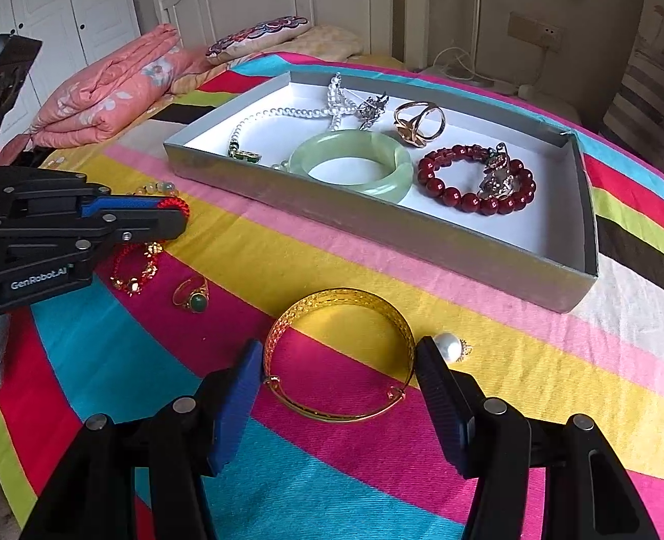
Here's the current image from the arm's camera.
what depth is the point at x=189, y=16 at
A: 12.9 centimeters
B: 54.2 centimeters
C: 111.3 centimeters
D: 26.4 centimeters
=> C
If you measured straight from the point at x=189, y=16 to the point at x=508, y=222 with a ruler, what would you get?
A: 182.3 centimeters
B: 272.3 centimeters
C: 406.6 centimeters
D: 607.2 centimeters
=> A
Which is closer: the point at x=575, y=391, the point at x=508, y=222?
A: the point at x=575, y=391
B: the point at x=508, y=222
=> A
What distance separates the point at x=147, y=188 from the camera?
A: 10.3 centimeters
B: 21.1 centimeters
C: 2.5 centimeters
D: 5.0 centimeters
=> B
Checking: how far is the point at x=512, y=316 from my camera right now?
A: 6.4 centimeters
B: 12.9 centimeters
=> B
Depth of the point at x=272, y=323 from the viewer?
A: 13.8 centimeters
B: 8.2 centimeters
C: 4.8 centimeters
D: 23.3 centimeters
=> A
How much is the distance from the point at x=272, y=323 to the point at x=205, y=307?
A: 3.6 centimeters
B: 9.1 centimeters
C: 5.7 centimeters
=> A
